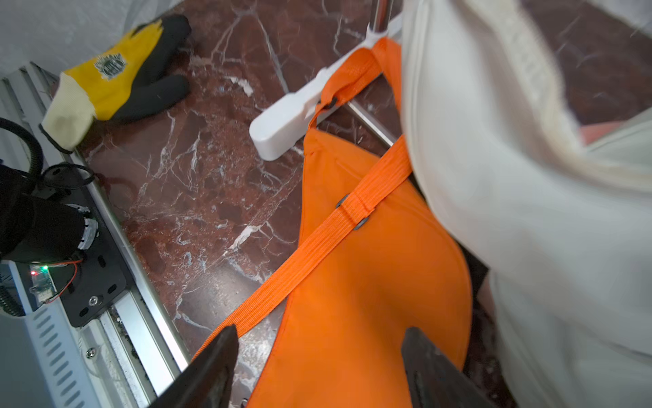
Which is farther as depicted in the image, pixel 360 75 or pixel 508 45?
pixel 360 75

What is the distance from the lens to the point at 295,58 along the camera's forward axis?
13.60 inches

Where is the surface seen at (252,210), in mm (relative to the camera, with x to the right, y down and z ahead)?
(-82, 6, 285)

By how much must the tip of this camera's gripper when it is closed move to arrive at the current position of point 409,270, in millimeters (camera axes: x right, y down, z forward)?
(82, 5, 113)

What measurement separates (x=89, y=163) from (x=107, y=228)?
0.104 metres

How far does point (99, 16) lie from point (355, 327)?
608 millimetres

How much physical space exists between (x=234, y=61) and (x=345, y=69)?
0.196 m

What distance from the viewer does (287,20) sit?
0.368 m

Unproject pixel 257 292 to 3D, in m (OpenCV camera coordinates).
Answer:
(-0.067, 0.089, 0.250)

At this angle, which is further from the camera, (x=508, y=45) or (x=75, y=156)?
(x=75, y=156)

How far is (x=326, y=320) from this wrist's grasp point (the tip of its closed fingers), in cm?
14.0

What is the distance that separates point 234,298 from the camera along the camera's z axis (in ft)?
0.846

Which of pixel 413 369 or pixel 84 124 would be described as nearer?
pixel 413 369

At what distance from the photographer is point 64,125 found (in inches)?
12.14

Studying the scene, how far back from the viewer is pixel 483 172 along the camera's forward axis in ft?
0.476

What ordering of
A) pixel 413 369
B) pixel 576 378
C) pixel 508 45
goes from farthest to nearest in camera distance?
1. pixel 576 378
2. pixel 508 45
3. pixel 413 369

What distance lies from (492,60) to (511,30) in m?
0.013

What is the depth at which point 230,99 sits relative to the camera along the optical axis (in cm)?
33.3

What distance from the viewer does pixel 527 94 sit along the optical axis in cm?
11.0

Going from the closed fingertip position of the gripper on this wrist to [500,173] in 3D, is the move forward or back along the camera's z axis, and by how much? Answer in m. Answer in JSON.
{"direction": "forward", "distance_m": 0.042}

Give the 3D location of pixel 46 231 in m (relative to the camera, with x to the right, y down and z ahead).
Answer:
(-0.279, 0.025, 0.234)

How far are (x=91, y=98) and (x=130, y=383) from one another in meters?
0.335

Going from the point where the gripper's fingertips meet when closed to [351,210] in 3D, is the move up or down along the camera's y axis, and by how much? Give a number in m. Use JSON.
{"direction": "up", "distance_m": 0.046}

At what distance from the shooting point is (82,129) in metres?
0.308

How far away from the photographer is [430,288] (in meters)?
0.200

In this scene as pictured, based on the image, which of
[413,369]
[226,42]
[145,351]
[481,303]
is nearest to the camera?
[413,369]

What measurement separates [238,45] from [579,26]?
1.659ft
